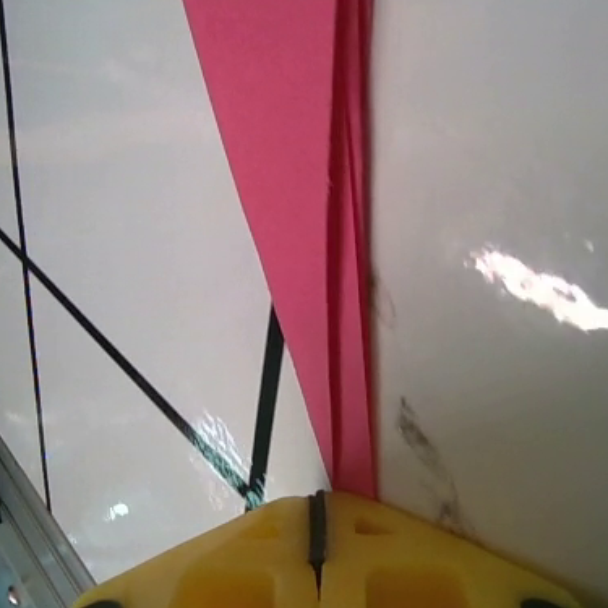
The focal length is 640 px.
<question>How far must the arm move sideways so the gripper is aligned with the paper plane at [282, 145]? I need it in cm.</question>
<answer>left by 0.5 centimeters</answer>
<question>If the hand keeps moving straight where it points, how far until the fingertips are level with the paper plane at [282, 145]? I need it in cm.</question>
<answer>~1.0 centimeters</answer>
